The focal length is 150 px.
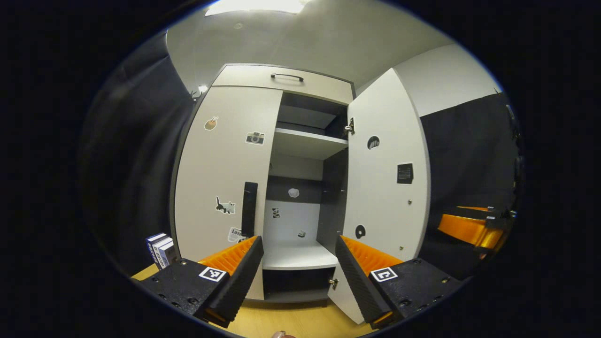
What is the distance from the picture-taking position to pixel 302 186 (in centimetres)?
70.5

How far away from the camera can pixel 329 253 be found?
0.488m

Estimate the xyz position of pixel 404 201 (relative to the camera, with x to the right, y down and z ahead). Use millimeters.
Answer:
(173, 57, 201)

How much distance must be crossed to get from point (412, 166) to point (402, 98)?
0.150m

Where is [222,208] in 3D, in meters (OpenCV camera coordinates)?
(-0.190, 0.103, 0.323)

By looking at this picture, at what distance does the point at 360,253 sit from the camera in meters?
0.101

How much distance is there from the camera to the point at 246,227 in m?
0.300

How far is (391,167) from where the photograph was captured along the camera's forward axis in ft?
0.811

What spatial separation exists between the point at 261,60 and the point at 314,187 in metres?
1.854

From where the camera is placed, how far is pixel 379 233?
247 millimetres

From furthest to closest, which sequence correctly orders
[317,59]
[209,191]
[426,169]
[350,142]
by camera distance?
[317,59], [350,142], [209,191], [426,169]

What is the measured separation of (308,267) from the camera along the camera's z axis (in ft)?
1.255

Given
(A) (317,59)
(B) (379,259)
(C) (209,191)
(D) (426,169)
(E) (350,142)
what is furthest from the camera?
(A) (317,59)

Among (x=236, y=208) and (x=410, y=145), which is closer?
(x=410, y=145)

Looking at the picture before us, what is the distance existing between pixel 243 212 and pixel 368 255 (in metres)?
0.279

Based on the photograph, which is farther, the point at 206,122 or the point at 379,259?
the point at 206,122

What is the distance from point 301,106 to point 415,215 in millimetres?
506

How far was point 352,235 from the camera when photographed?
34.9 centimetres

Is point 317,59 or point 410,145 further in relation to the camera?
point 317,59

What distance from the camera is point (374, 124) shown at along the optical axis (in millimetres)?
307

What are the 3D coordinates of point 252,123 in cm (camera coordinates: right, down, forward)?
(-12.9, -14.8, 37.4)

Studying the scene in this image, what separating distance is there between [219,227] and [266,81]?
51.5 centimetres

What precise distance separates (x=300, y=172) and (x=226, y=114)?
450 mm
